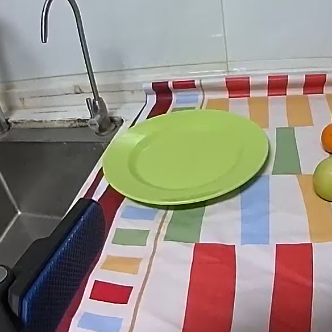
**Is the striped mat @ <288, 279> nearer to the point the photo was taken from than the spot at <325, 137>? Write 1 for yes and 0 for no.**
1

**Calculate the distance from the empty green plate @ <186, 158> to the striped mat @ <288, 279>. Measure in cm.**
about 22.5cm

**Please report the distance between the lens and the empty green plate @ <186, 158>. Measure in cm.**
about 46.5cm

**For the spot at <246, 328> and the spot at <177, 84>, which is farther from the camera?**
the spot at <177, 84>

